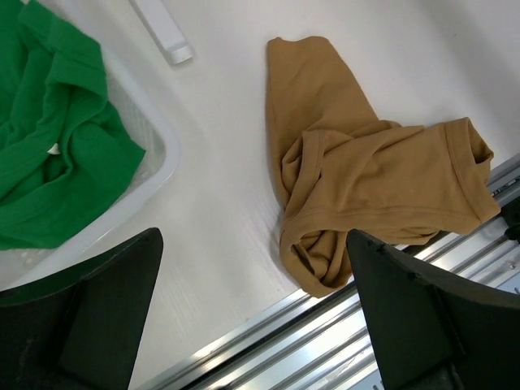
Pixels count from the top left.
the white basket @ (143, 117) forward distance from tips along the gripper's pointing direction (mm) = 161
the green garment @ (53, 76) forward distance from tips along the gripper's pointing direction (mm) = 160
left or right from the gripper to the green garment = left
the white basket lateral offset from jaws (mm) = left 107
